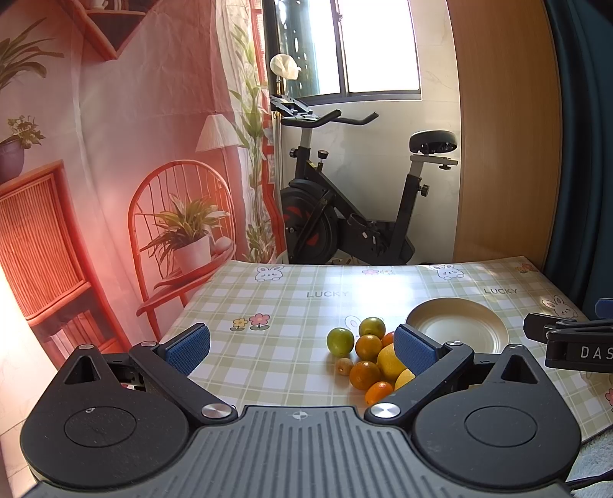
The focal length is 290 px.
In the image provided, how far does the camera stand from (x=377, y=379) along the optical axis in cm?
36.3

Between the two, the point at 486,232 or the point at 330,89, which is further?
the point at 330,89

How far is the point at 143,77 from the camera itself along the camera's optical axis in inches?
22.23

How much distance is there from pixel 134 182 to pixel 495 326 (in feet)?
2.786

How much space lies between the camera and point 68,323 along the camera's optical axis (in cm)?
47.3

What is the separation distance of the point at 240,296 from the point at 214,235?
1.065 ft

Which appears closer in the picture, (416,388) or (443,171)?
(416,388)

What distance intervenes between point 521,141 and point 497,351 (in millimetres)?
561

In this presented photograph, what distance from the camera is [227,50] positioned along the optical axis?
833 millimetres

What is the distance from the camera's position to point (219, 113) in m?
0.847

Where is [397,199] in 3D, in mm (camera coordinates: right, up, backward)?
(531, 324, -1480)

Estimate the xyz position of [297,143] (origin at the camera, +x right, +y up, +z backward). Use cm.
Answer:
(-1.5, 69.5, -162.4)

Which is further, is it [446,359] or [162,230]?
[162,230]

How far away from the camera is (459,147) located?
110.1 centimetres

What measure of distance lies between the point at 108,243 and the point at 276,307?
0.429 meters

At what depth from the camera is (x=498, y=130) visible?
0.574 meters

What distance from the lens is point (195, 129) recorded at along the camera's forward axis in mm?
765
